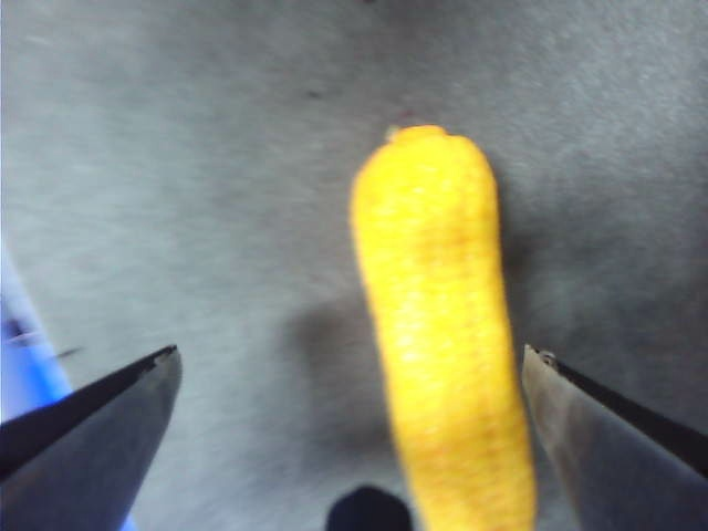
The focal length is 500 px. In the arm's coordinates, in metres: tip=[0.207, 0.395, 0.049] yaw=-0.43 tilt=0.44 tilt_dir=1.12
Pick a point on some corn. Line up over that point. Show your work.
Corn: pixel (443, 333)
Going straight down, the gripper lands at: (360, 348)
Gap right in the image ≈ 0.022 m
Gap up in the image ≈ 0.008 m
Image right, in the arm's axes = (cos(yaw), sin(yaw)) = (cos(-0.43), sin(-0.43)) = (0.909, -0.417)
Image up, in the arm's axes = (-sin(yaw), cos(yaw)) = (0.417, 0.909)
Move = gap right * image right + gap up * image up = 0.022 * (0.909, -0.417) + 0.008 * (0.417, 0.909) = (0.023, -0.002) m
Target = tip + move = (0.207, 0.395) + (0.023, -0.002) = (0.230, 0.393) m
Length of the move = sqrt(0.023^2 + (-0.002)^2) = 0.023 m
Lined up before the move (within 0.02 m)? 0.023 >= 0.02, so no
